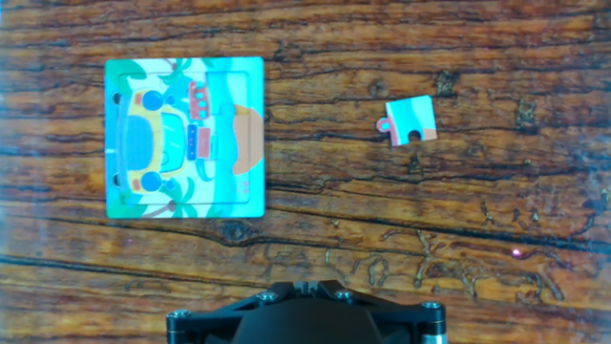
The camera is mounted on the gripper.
As the crow flies, the puzzle near (x=184, y=137) to pixel (x=280, y=197) is 0.106 m.
distance from pixel (x=178, y=66) to pixel (x=140, y=220) is roughly 0.150 m
By my estimate, the puzzle near (x=184, y=137) is 0.405 m from the camera.
The depth of pixel (x=251, y=183) is 0.404 m.
The camera depth at pixel (x=221, y=304) is 0.410 m.
